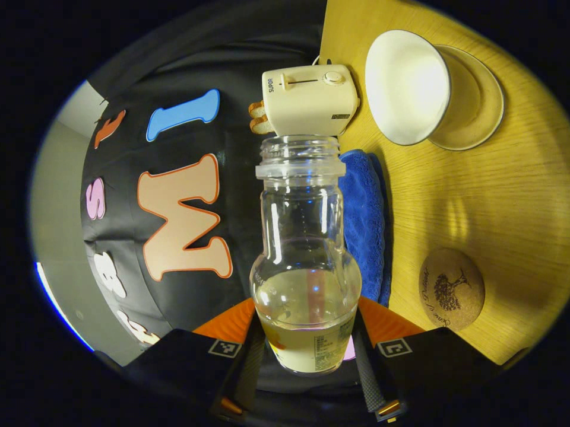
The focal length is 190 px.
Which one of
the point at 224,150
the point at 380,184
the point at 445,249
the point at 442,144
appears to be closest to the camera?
the point at 442,144

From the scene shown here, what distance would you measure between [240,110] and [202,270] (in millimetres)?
615

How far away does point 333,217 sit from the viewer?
0.087 meters

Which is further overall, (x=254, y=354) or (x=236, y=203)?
(x=236, y=203)

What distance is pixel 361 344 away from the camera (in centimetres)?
7.2

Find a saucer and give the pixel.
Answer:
(479, 101)

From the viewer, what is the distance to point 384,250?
0.289m

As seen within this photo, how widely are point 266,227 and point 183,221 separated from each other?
543mm

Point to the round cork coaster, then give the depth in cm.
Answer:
(451, 289), 11.8 cm

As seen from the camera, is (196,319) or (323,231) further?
(196,319)

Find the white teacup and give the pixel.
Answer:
(408,86)

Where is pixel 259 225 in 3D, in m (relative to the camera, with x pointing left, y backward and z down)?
(0.076, -0.562, 0.039)

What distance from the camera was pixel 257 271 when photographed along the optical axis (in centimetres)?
9.6

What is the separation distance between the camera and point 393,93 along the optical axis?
0.102 metres

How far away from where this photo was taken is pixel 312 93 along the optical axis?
0.276 metres

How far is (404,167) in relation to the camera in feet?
0.663

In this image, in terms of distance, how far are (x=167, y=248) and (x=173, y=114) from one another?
55.4 cm

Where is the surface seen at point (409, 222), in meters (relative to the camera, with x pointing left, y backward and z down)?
(-0.162, -0.210, 0.012)

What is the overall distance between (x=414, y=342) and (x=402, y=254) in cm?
21.8

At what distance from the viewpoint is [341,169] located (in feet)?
0.287
